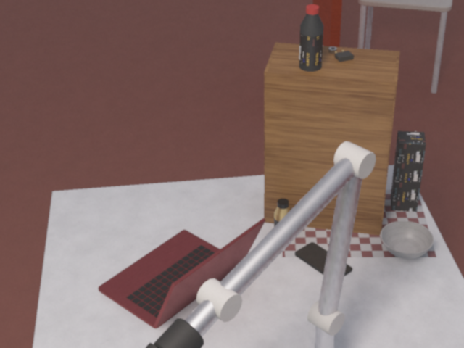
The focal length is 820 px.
I'd like to know the distance between the bowl at column 407, row 239 and the box at column 407, row 170. Report lengths in m. Tell me briefly.

They're about 0.2 m apart.

Compare the surface at column 401, row 74 with the bottle at column 311, row 40: which one is closer to the camera? Tell me briefly.

The bottle at column 311, row 40 sits closer.

Tell me how far it is between the surface at column 31, row 18 and the laptop at column 170, row 264. Report lengths in m. Tell me briefly.

Looks like 3.3 m.

How far off is the bottle at column 311, row 40 from the surface at column 362, row 108 in m? Tell me briefly.

The distance is about 0.2 m.

Measure the surface at column 401, row 74 to the surface at column 308, row 226, straight line. Report lengths in m. Tell me briefly.

It's about 2.3 m.

Identify the one closer to the camera: the box at column 407, row 170 or the surface at column 383, row 47. Tell me briefly.

The box at column 407, row 170, it seems.

Give me the range from the camera to the laptop at column 170, row 264. Report lengths in m. Tell me briefly.

2.1 m or so.

Does the surface at column 297, row 96 lie farther from the camera than the surface at column 31, row 18? Return a boolean.

false

